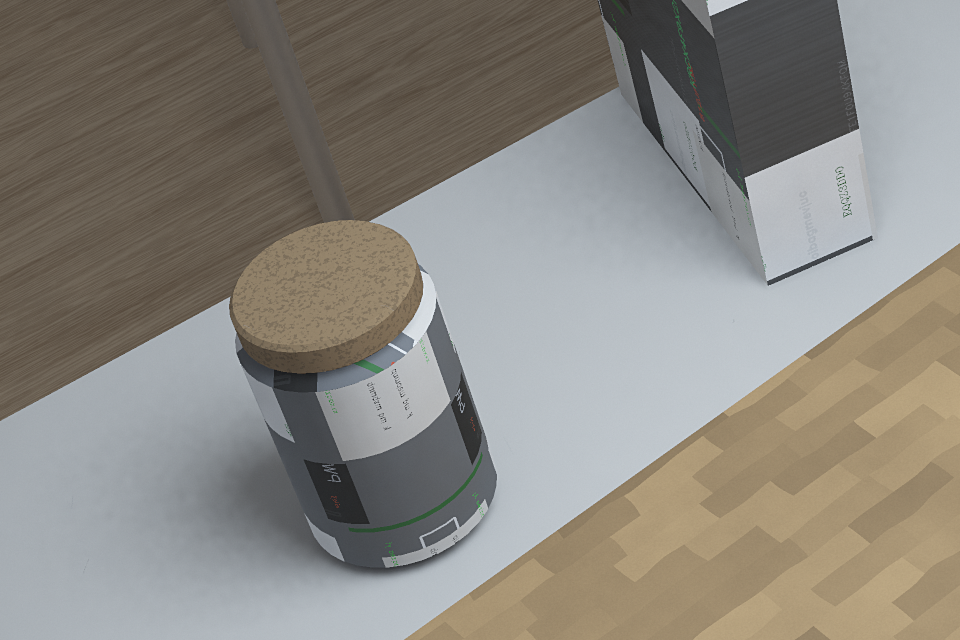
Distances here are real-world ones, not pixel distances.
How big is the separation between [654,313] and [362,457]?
18.5 cm

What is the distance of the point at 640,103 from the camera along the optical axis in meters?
1.123

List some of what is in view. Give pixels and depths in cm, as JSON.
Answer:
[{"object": "jar", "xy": [363, 393], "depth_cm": 88.6}]

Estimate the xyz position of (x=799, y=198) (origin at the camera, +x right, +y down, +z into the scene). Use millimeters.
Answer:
(138, -52, 1003)

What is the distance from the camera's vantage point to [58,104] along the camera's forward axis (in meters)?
2.477

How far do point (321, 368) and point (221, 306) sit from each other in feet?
0.790

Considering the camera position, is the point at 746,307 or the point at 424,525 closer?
the point at 424,525

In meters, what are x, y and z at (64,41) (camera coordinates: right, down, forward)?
(-0.458, -0.307, 2.568)

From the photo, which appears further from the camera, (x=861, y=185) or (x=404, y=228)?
(x=404, y=228)

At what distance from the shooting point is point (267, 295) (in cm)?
90.2

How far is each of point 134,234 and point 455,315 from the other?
4.110 feet

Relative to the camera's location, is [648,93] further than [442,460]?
Yes

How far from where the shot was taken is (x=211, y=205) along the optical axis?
2276 mm

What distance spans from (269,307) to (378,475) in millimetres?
80

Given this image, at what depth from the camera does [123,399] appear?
1078 millimetres

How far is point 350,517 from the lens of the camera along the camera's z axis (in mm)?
932

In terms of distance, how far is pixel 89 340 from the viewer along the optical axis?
2166mm

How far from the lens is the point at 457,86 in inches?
91.47
